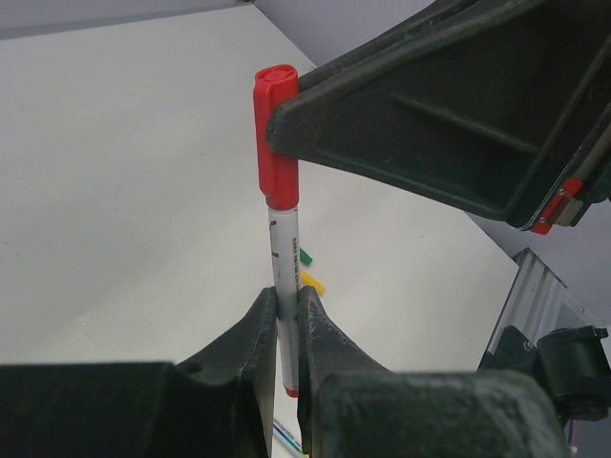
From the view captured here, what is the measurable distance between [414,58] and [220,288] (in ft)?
1.123

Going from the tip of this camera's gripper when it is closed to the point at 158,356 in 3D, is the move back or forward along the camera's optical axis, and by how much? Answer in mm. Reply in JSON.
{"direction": "forward", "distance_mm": 191}

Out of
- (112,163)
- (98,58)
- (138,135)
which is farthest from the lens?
(98,58)

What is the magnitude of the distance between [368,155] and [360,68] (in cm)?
2.4

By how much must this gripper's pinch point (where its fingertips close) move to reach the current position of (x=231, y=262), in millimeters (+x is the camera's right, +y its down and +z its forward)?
(-81, 10, 272)

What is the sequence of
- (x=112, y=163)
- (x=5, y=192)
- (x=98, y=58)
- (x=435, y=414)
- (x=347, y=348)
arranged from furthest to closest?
(x=98, y=58) → (x=112, y=163) → (x=5, y=192) → (x=347, y=348) → (x=435, y=414)

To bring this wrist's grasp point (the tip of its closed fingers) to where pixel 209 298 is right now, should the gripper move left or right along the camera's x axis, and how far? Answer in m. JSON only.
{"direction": "left", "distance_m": 0.097}

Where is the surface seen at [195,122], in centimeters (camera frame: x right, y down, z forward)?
(-15.6, -14.9, 50.1)

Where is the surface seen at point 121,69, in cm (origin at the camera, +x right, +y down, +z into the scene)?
(-25.2, -21.8, 49.1)

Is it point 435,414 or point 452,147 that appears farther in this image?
point 452,147

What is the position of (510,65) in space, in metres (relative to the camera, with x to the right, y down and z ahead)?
(0.057, -0.048, 0.105)

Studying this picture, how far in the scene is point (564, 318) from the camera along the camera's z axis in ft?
2.071

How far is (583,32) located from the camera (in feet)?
0.328

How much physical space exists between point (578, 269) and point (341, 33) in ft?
1.981

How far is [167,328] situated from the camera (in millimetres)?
355

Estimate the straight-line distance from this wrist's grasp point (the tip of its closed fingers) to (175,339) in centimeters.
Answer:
25.0

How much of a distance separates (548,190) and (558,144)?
0.014 m

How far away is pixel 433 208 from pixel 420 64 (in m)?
0.570

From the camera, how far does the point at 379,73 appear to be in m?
0.099

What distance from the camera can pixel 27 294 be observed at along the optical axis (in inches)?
12.55

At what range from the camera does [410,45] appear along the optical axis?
3.86 inches

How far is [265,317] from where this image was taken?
0.108 metres

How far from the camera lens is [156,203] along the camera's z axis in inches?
16.39

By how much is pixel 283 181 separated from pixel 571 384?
0.427 m

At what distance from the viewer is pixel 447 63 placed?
0.102m

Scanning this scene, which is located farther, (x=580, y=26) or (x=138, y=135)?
(x=138, y=135)

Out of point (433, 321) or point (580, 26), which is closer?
point (580, 26)
